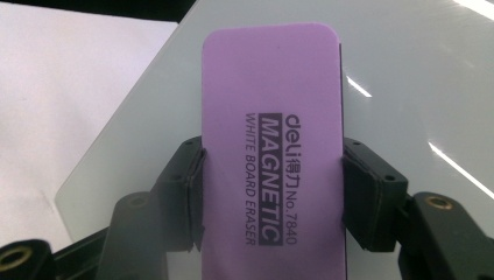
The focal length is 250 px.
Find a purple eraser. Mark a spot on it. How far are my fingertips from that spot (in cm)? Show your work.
Where the fingertips would meet: at (266, 154), depth ≈ 11.2 cm
Purple eraser: at (273, 238), depth ≈ 8.6 cm
Forward = object depth - fingertip depth = 8.6 - 11.2 = -2.6 cm
Right of the fingertips ≈ 0.0 cm
Down from the fingertips ≈ 2.7 cm
Straight-line distance = sqrt(forward^2 + right^2 + down^2) = sqrt((-2.6)^2 + 0.0^2 + 2.7^2) = 3.7 cm
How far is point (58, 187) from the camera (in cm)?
20.8
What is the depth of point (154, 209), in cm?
6.5
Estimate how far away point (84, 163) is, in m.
0.186
